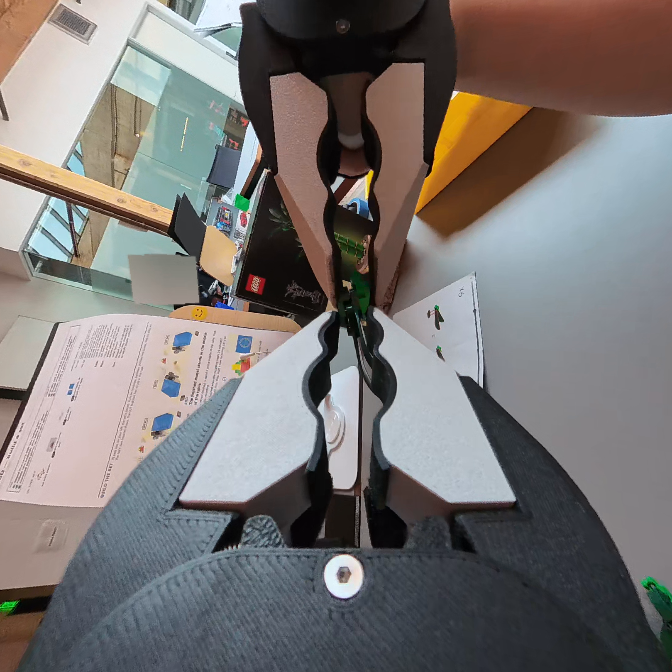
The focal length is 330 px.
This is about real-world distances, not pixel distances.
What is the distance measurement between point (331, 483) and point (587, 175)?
1.924 feet

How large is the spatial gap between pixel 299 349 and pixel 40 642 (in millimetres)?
77

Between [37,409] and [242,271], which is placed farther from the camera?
[37,409]

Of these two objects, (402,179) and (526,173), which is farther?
(526,173)

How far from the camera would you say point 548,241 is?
14.41 inches

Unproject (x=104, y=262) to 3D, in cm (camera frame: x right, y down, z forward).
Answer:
(-260.8, -81.9, 395.9)

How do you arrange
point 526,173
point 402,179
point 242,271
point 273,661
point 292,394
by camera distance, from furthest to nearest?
point 242,271 → point 526,173 → point 402,179 → point 292,394 → point 273,661

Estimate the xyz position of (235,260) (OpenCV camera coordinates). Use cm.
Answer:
(-63.8, -47.6, 218.8)

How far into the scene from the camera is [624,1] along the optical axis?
183 millimetres

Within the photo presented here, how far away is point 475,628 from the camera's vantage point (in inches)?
1.69

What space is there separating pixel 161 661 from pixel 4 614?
7.370m

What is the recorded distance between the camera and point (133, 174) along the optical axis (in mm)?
4524

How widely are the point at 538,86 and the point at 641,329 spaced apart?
21.0 centimetres

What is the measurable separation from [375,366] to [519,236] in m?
0.391

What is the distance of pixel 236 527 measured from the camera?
0.062m

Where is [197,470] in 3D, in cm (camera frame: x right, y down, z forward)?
(-2.9, 2.8, 7.1)

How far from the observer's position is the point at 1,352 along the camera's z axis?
11.840 ft

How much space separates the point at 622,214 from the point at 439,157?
270 millimetres

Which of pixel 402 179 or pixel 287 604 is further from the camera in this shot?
pixel 402 179

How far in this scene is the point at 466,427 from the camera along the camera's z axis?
77mm

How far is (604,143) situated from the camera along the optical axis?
33.9 centimetres

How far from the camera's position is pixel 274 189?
1.667 feet

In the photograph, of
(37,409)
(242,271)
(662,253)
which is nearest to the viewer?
(662,253)
